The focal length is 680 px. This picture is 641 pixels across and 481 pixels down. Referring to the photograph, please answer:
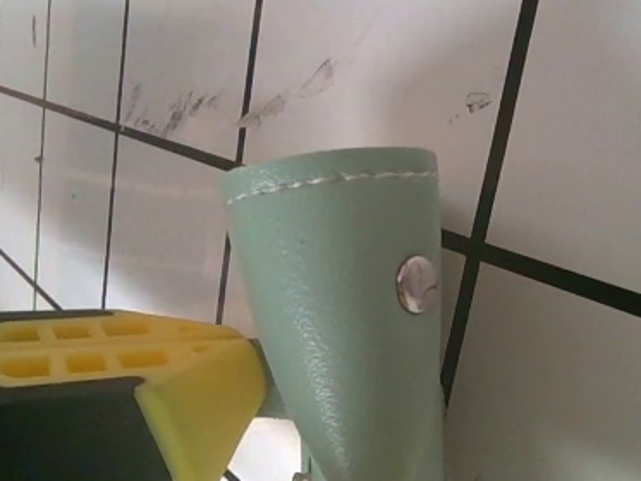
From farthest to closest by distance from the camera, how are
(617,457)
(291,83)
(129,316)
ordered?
(291,83) > (129,316) > (617,457)

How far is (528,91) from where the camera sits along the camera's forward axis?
0.440 ft

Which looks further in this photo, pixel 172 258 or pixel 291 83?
pixel 172 258

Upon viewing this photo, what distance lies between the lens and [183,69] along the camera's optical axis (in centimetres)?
25.0

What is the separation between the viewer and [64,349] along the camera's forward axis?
0.494 ft

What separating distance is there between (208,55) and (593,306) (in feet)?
0.529

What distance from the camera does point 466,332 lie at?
5.71 inches

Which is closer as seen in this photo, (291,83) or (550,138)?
(550,138)

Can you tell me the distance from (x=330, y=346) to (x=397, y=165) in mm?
23

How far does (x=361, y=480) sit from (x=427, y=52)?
0.358 feet

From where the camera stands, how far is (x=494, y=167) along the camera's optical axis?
14.0 centimetres

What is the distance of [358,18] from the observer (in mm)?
175

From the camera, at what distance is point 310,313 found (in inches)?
3.11

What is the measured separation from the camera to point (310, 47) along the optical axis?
0.626 feet

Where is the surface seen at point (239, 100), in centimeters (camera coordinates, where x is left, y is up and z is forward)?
(2.5, 4.3, 22.0)

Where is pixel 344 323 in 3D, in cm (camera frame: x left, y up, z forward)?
(-0.3, -1.0, 7.8)

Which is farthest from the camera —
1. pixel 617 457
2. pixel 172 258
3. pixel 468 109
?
pixel 172 258

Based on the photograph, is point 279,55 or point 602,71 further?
point 279,55

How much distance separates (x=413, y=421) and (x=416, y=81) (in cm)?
10.0

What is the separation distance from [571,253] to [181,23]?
6.96 inches

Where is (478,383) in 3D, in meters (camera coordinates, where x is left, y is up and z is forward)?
(-0.034, -0.031, 0.142)

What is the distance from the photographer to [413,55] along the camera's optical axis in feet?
0.524

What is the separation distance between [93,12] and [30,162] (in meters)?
0.113
